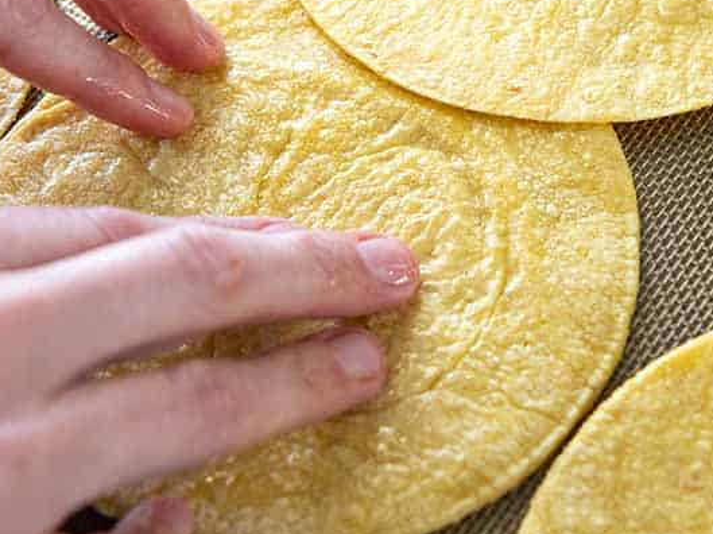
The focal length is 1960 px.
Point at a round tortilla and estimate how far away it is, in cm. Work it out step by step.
Location: (409, 184)
Opposite edges: (49, 97), (564, 432)
Size in pixels = sqrt((564 - 49)**2 + (432 - 97)**2) = 614 px
Actual size ~ 14.2 cm
Depth = focal length * actual size / size in pixels = 1960 * 14.2 / 614 = 45.3 cm
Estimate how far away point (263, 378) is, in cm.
40.0
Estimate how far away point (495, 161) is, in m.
0.46
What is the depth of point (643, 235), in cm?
46.0
